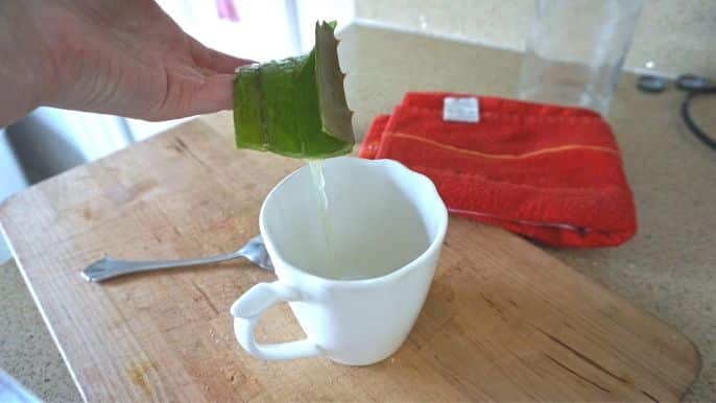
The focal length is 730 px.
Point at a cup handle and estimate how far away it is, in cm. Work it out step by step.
Pixel: (252, 315)
Endpoints: (246, 291), (292, 358)
Apparent size = √((292 − 246)² + (358 − 291)²) = 81 px
True size ≈ 3.9 cm
Depth = focal length × true size ÷ apparent size = 730 × 3.9 ÷ 81 = 35.1 cm
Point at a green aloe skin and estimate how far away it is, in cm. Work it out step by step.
Pixel: (295, 103)
Endpoints: (236, 143), (341, 73)
Apparent size = √((341 − 236)² + (143 − 73)²) = 126 px
True size ≈ 6.5 cm
Depth = focal length × true size ÷ apparent size = 730 × 6.5 ÷ 126 = 37.7 cm
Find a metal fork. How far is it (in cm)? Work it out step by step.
Pixel: (139, 266)
Endpoints: (82, 273), (266, 252)
Apparent size = √((266 − 82)² + (273 − 252)²) = 185 px
True size ≈ 11.6 cm
Depth = focal length × true size ÷ apparent size = 730 × 11.6 ÷ 185 = 45.8 cm
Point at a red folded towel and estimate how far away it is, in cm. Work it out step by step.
Pixel: (516, 166)
Endpoints: (374, 120), (633, 204)
Apparent size = √((633 − 374)² + (204 − 120)²) = 272 px
True size ≈ 18.8 cm
Depth = focal length × true size ÷ apparent size = 730 × 18.8 ÷ 272 = 50.5 cm
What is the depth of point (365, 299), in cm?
35.2
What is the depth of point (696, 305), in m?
0.45
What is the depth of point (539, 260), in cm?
46.1
